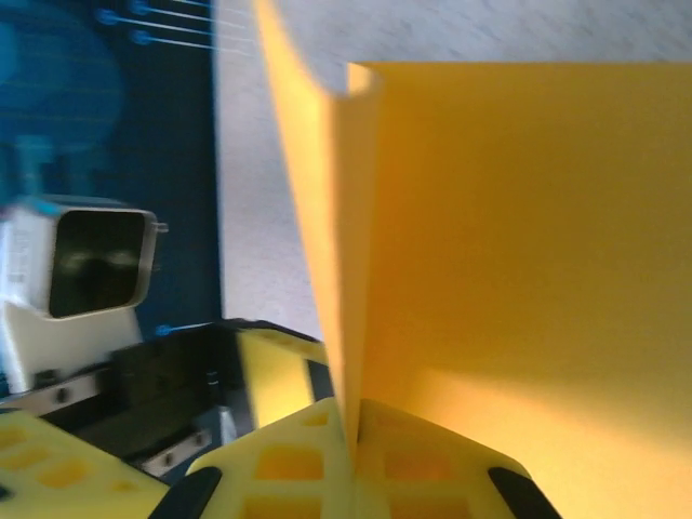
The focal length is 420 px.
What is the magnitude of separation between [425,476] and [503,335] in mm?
98

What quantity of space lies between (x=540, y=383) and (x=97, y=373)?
171 millimetres

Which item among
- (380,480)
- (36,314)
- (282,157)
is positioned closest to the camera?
(380,480)

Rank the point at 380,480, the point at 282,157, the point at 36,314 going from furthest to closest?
the point at 282,157 > the point at 36,314 > the point at 380,480

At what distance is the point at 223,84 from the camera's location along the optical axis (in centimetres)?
55.4

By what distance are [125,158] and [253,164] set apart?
0.235 meters

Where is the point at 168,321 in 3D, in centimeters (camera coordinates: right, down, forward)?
(-27.7, 8.9, 65.0)

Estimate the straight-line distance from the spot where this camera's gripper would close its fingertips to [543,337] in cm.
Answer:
8.6

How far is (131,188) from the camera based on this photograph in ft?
1.954

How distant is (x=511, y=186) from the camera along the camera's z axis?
150mm

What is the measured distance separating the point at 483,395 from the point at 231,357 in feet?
0.391

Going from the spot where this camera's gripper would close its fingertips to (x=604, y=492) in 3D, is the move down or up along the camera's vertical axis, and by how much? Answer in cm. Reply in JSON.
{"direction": "down", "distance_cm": 4.1}

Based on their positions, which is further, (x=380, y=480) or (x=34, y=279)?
(x=34, y=279)

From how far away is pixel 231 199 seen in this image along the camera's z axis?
568 millimetres

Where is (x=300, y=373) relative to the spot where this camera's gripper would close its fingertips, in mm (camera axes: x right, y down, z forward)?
(-22, 14, 95)

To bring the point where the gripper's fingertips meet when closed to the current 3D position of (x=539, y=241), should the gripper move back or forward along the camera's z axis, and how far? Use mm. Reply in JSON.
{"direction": "forward", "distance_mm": 54}

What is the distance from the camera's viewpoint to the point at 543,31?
0.158 meters

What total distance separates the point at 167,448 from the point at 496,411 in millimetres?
142

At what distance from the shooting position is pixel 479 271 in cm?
15.6

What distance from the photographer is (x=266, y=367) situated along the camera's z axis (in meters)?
0.197

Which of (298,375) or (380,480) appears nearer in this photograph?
(380,480)

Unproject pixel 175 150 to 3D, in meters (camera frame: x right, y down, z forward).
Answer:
(-0.248, -0.163, 0.609)

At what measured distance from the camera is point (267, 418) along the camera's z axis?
199 millimetres

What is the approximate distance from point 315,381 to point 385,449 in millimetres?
118

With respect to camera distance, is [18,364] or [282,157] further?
[282,157]

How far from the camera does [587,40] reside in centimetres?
14.4

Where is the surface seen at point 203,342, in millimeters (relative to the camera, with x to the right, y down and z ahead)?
(-72, 39, 212)
